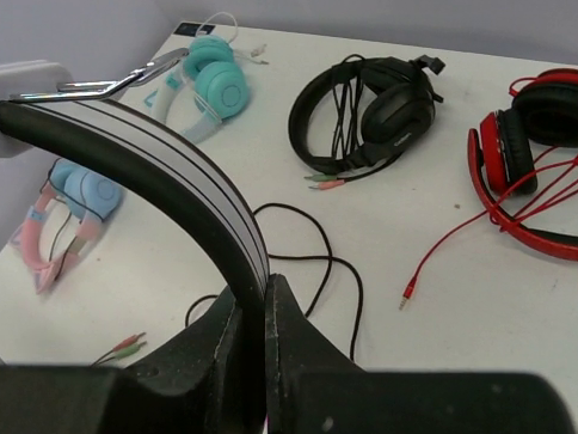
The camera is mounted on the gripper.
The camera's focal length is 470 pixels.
Operator: Verify: the black-lined white headband seen at x=155, y=159 has smaller depth from the camera than the spot at pixel x=221, y=103.
A) No
B) Yes
Robot: B
Operator: Verify: the spot at pixel x=170, y=28 has smaller depth from the camera than the spot at pixel x=282, y=319.
A) Yes
B) No
Robot: B
Operator: Verify: the spot at pixel x=82, y=352 has smaller depth from the camera than the spot at pixel x=13, y=271.
A) No
B) Yes
Robot: B
Operator: Verify: the spot at pixel x=208, y=148 has smaller depth from the camera than the spot at pixel x=229, y=195.
A) No
B) Yes
Robot: A
